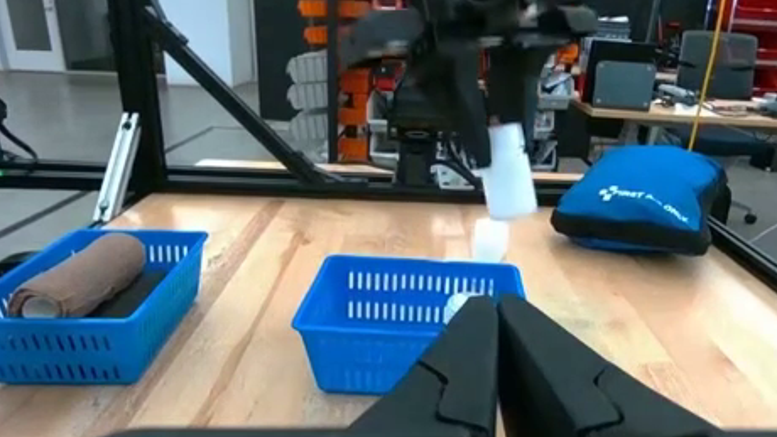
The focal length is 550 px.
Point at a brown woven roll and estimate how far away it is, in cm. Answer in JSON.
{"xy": [66, 292], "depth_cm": 34.0}
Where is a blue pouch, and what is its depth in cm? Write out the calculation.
Location: (635, 205)
Opposite edges: (566, 194), (712, 202)
Span in the image = √((712 − 566)² + (202 − 194)²) = 146 px
True span ≈ 16.6 cm
Depth = focal length × true span / span in the image = 550 × 16.6 / 146 = 62.5 cm
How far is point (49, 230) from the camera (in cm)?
269.7
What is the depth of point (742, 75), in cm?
295.9
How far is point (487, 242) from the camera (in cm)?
51.2
